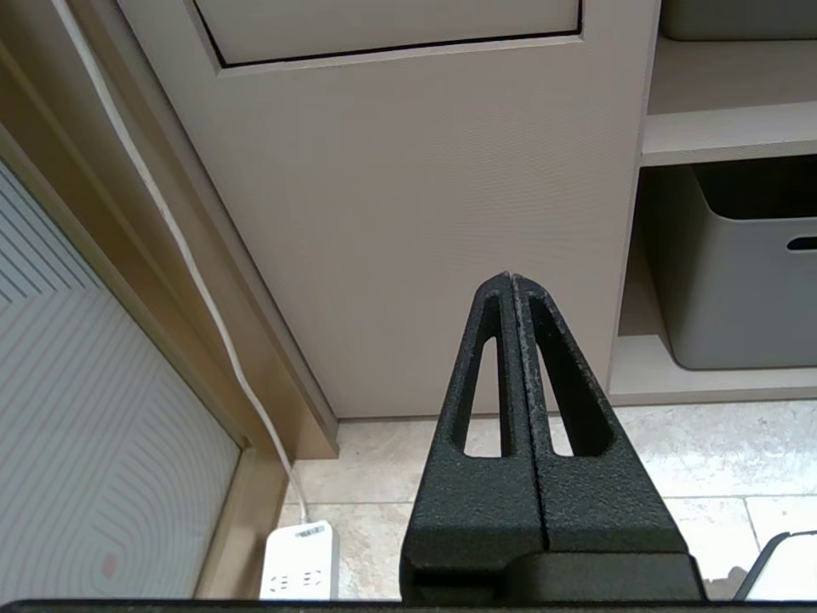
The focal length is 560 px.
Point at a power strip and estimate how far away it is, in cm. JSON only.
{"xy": [302, 546], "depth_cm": 74.5}
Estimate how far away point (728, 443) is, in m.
0.795
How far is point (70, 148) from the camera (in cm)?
44.4
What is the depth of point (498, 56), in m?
0.443
